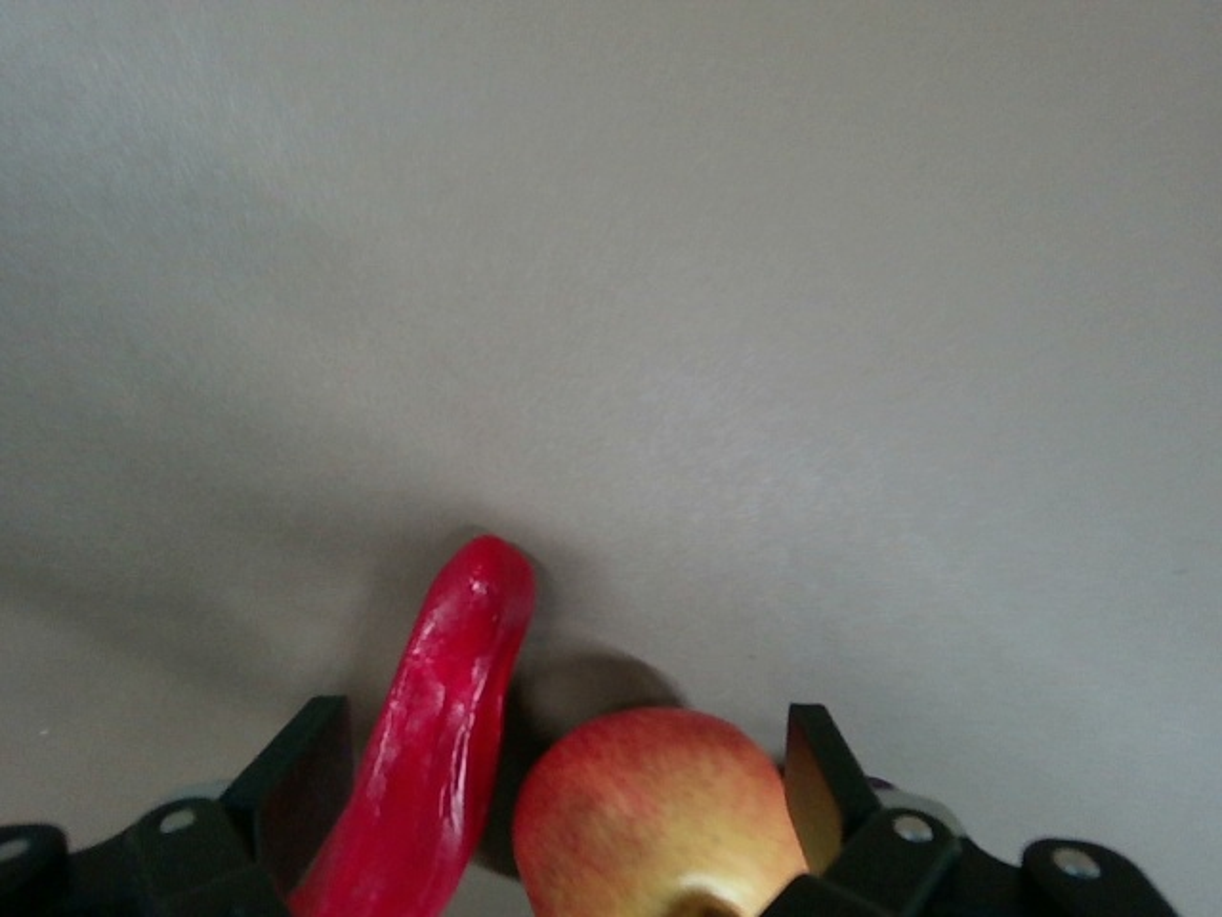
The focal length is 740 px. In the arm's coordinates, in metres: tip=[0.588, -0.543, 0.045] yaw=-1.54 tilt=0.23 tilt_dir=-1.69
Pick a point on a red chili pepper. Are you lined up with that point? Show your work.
Red chili pepper: pixel (428, 736)
Going straight down, the gripper lands at: (541, 661)
Offset right in the image ≈ -0.031 m
Offset up in the image ≈ -0.004 m
Image right, in the arm's axes = (cos(yaw), sin(yaw)) = (cos(-1.54), sin(-1.54)) = (0.031, -1.000)
Image up, in the arm's axes = (-sin(yaw), cos(yaw)) = (1.000, 0.031)
Move = offset right · image right + offset up · image up = -0.031 · (0.031, -1.000) + (-0.004) · (1.000, 0.031) = (-0.005, 0.031) m
Target = tip + move = (0.588, -0.543) + (-0.005, 0.031) = (0.583, -0.512) m
Length of the move = √((-0.005)² + 0.031²) = 0.031 m
Lined up (within 0.02 m)? 0.031 ≥ 0.02, so no
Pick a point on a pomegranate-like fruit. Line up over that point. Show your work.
Pomegranate-like fruit: pixel (650, 810)
Going straight down, the gripper lands at: (541, 661)
Offset right in the image ≈ 0.018 m
Offset up in the image ≈ -0.019 m
Image right, in the arm's axes = (cos(yaw), sin(yaw)) = (cos(-1.54), sin(-1.54)) = (0.031, -1.000)
Image up, in the arm's axes = (-sin(yaw), cos(yaw)) = (1.000, 0.031)
Move = offset right · image right + offset up · image up = 0.018 · (0.031, -1.000) + (-0.019) · (1.000, 0.031) = (-0.018, -0.019) m
Target = tip + move = (0.588, -0.543) + (-0.018, -0.019) = (0.570, -0.562) m
Length of the move = √((-0.018)² + (-0.019)²) = 0.026 m
Already lined up (within 0.02 m)? 0.026 ≥ 0.02, so no
